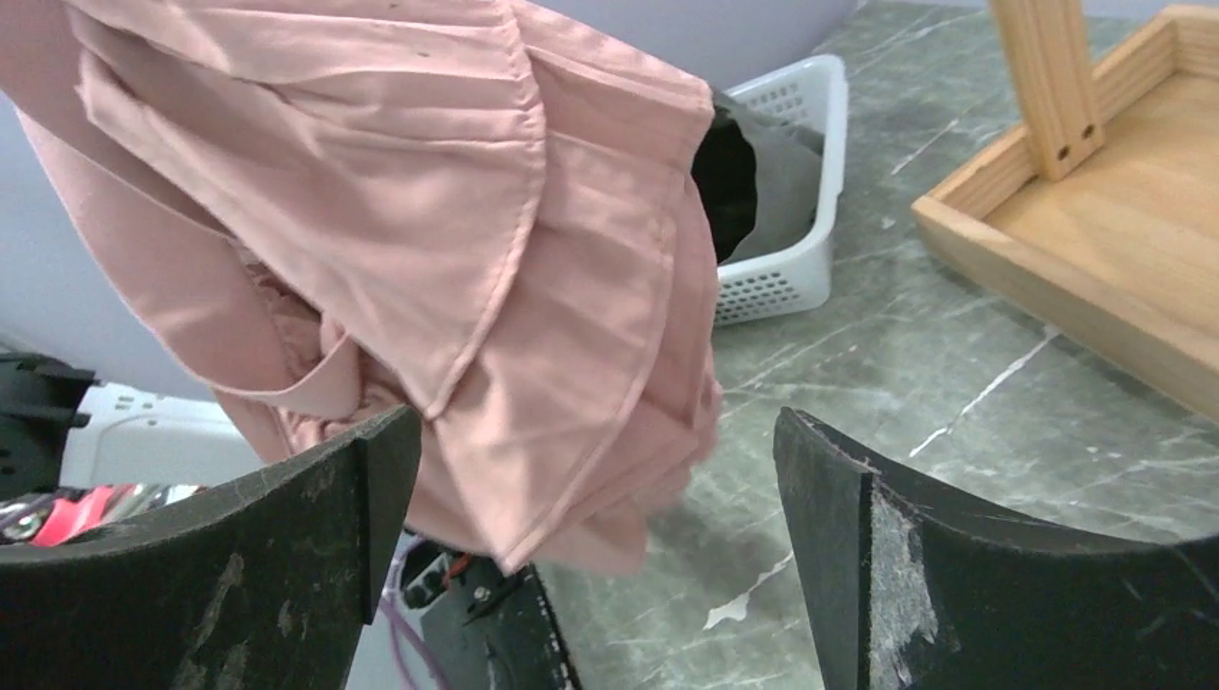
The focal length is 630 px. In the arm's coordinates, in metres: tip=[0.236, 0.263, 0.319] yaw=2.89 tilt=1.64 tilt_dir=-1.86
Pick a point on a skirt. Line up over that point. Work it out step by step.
Skirt: at (431, 259)
Going straight down, the gripper lands: below the image
Offset right in the image ≈ -0.048 m
Offset up in the image ≈ 0.064 m
Image right, in the arm's axes = (cos(yaw), sin(yaw)) = (cos(2.89), sin(2.89)) = (-0.969, 0.249)
Image up, in the arm's axes = (-sin(yaw), cos(yaw)) = (-0.249, -0.969)
Move = offset right × image right + offset up × image up = -0.048 × (-0.969, 0.249) + 0.064 × (-0.249, -0.969) = (0.031, -0.074) m
Goal = tip + move = (0.236, 0.263) + (0.031, -0.074) = (0.267, 0.189) m
Length of the move = √(0.031² + (-0.074)²) = 0.080 m
Lined up already (within 0.02 m)? 0.080 ≥ 0.02, so no
